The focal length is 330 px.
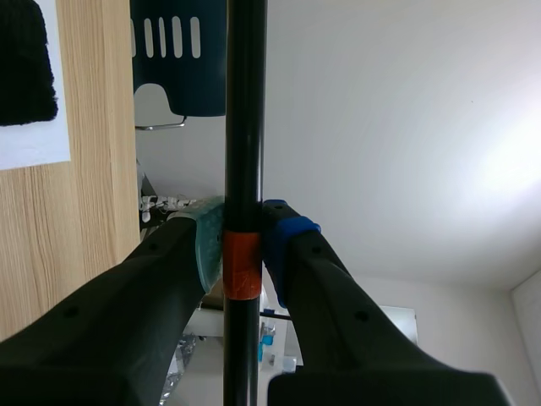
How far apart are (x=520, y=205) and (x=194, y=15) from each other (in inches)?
65.25

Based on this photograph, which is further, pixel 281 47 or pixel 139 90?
pixel 139 90

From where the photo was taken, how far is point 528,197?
1.540 m

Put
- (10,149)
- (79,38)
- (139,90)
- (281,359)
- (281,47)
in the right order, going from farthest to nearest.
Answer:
(281,359)
(139,90)
(281,47)
(79,38)
(10,149)

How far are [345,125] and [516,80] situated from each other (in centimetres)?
61.7

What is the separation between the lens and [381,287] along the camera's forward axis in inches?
92.20

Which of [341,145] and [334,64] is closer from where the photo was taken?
[334,64]

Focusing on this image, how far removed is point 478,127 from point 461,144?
9.5 cm

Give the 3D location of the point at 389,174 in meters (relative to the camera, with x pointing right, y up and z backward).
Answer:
(0.542, 0.127, -1.580)

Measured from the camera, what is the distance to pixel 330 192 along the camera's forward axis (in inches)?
68.80

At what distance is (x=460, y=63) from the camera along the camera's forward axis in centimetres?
112.6

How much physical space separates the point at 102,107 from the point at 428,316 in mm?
2345

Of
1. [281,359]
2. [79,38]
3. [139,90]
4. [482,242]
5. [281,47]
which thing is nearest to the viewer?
[79,38]

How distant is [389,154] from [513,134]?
0.477m

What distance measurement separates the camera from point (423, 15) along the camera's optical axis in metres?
1.035

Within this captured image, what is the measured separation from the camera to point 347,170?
160.6 centimetres

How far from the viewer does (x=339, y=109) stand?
4.436 ft

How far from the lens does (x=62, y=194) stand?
41.5 centimetres

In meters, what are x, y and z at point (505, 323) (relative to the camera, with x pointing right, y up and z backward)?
(1.510, -0.806, -2.149)

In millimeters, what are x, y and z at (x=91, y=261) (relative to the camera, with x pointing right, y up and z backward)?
(-270, -89, -481)

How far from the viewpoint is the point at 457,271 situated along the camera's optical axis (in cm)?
213.3

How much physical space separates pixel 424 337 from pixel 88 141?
2.315 m

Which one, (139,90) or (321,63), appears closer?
(321,63)
